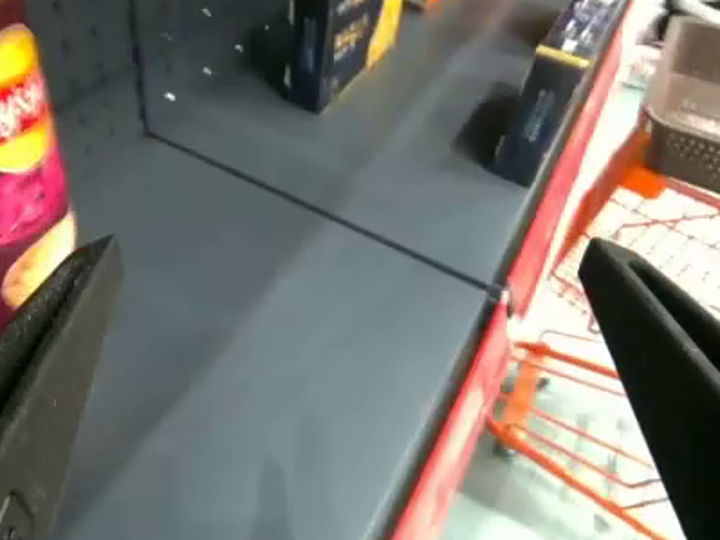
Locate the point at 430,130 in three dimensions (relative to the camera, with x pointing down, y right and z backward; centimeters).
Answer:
(-11.8, 5.9, -51.5)

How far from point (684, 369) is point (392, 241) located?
1.060 ft

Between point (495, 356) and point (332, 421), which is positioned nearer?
point (332, 421)

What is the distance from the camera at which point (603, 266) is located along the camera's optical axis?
0.404 feet

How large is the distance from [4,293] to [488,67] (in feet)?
1.670

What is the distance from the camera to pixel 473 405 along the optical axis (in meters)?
0.351

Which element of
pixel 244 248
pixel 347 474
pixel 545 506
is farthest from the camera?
pixel 545 506

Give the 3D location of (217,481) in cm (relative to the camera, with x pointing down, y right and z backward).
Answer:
(10.1, -6.8, -27.4)

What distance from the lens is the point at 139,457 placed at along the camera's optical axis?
27.3 centimetres

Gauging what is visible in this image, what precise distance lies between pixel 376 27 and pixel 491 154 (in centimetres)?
15.9

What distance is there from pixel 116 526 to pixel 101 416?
5.7cm

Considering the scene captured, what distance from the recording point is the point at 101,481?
262 mm

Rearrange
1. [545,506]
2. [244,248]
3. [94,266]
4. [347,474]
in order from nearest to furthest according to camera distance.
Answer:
[94,266] < [347,474] < [244,248] < [545,506]

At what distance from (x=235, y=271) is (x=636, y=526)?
1285 mm

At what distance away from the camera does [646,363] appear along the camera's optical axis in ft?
0.351

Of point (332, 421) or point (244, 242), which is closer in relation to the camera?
point (332, 421)

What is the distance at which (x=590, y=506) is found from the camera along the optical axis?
139.2 centimetres

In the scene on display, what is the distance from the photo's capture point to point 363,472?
0.969 feet

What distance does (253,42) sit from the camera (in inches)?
21.03

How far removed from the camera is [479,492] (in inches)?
52.93

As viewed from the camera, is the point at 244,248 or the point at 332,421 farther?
the point at 244,248

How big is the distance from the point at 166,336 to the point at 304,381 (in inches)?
3.19

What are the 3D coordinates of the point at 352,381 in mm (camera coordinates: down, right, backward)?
(63, -4, -332)
